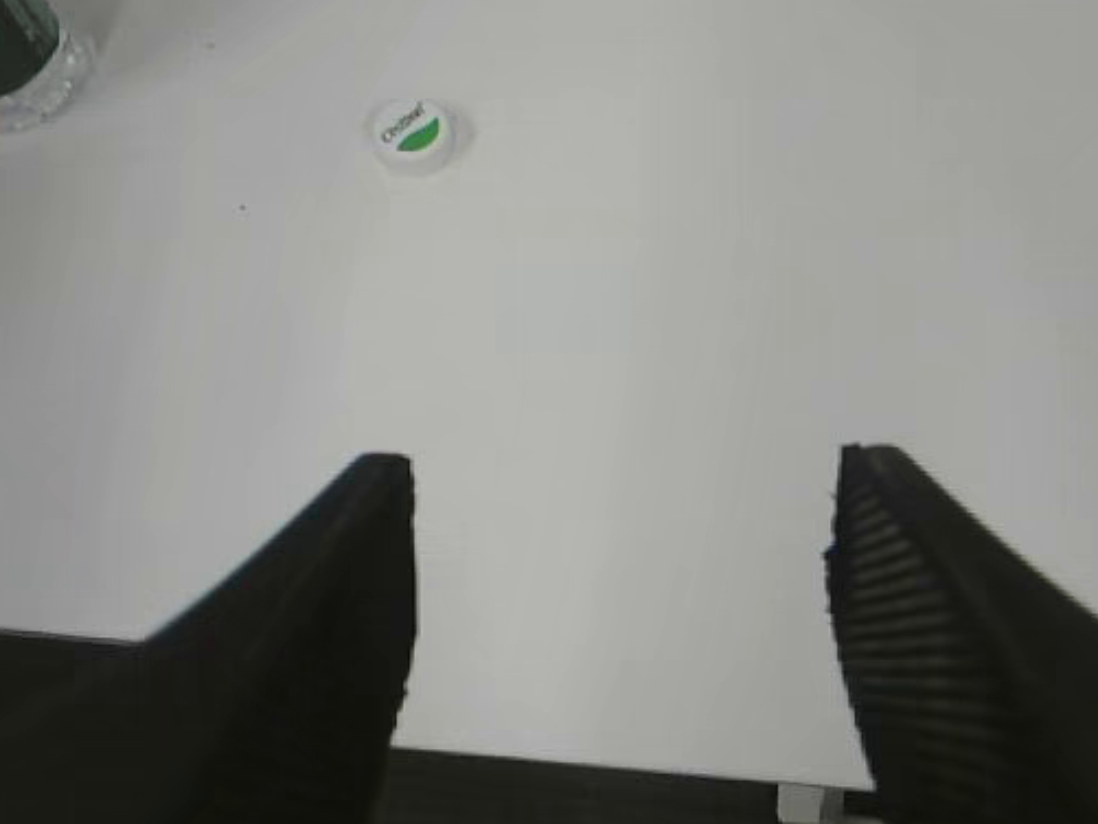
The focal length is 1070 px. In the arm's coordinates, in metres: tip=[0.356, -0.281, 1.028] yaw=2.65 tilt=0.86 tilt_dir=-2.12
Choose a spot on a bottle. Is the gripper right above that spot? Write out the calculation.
Bottle: at (9, 64)
Spot straight below the gripper: (566, 713)
Gap right in the picture ~ -0.207 m
Gap up in the picture ~ 0.223 m
Picture right, in the arm's axes = (cos(yaw), sin(yaw)) = (cos(2.65), sin(2.65)) = (-0.882, 0.472)
Picture up, in the arm's axes = (-sin(yaw), cos(yaw)) = (-0.472, -0.882)
Move = gap right * picture right + gap up * picture up = -0.207 * (-0.882, 0.472) + 0.223 * (-0.472, -0.882) = (0.077, -0.294) m
Target = tip + move = (0.356, -0.281) + (0.077, -0.294) = (0.433, -0.575) m
Distance to move = sqrt(0.077**2 + (-0.294)**2) = 0.304 m
Lined up (within 0.02 m)? 0.304 >= 0.02, so no
